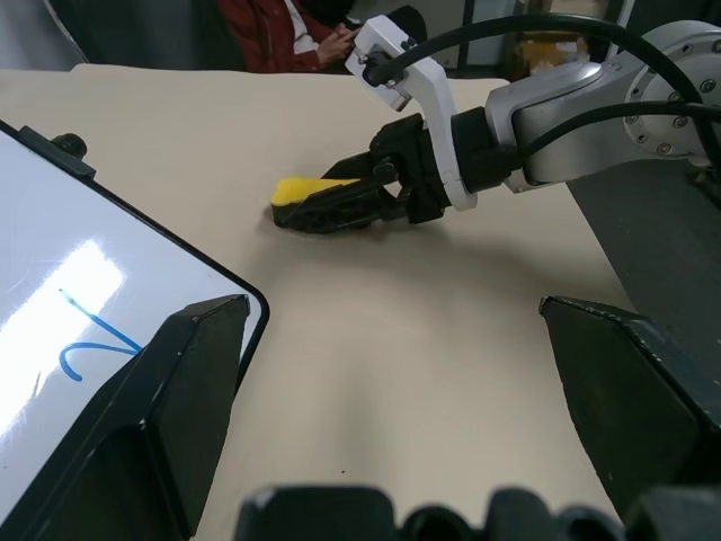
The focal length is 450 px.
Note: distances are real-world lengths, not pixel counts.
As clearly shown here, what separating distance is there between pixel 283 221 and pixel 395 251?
0.082 metres

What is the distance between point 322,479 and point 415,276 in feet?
0.439

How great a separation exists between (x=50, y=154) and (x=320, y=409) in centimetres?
17.5

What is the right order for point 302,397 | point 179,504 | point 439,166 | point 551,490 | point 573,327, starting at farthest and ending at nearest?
point 439,166
point 302,397
point 551,490
point 573,327
point 179,504

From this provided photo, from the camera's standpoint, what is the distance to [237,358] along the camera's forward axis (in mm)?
96

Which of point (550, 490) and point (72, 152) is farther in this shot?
point (72, 152)

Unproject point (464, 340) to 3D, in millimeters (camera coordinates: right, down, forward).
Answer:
(56, 36, 235)

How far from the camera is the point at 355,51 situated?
0.239m

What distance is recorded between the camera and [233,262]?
285 mm

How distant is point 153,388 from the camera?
62 mm

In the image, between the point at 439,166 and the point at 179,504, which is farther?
the point at 439,166

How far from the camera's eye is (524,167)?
9.75 inches

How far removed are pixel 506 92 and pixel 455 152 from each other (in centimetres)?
4.2

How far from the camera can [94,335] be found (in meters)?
0.178

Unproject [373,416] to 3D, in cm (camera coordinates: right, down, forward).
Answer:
(0.6, 6.5, 20.1)

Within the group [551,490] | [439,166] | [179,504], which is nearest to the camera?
[179,504]

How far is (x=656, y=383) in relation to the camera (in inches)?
2.55

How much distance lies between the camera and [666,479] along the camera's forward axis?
6.3 centimetres

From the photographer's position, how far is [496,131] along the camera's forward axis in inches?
9.50

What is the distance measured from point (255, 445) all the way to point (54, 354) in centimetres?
8.6

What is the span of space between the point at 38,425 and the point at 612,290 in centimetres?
28.9

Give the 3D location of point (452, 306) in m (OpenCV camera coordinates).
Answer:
(0.053, 0.019, 0.254)
